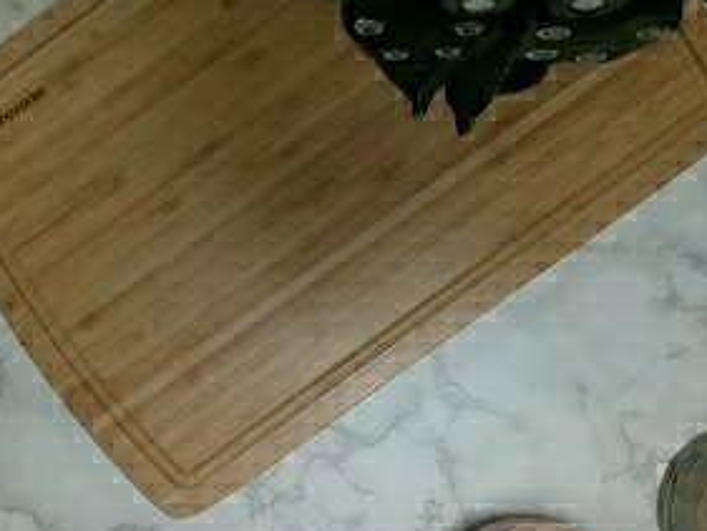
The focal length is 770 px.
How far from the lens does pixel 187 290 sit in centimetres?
44.3

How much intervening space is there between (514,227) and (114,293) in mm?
232

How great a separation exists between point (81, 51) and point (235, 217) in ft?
0.45

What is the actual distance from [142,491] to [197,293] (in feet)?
0.38

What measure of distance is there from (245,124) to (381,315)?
0.446ft

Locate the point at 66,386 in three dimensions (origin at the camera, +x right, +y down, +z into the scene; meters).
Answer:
(-0.165, 0.070, 0.440)

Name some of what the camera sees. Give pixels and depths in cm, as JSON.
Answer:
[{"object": "board", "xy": [280, 235], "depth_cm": 44.5}]

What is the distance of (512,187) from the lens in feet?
1.47

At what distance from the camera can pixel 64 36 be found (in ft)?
1.50

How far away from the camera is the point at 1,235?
44.5cm

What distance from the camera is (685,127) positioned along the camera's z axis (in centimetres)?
45.0

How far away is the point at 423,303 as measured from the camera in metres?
0.45

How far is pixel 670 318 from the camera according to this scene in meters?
0.46

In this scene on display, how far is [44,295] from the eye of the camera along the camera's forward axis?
1.452ft

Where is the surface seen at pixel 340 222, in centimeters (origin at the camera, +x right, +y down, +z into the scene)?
(-0.7, -2.5, 44.5)
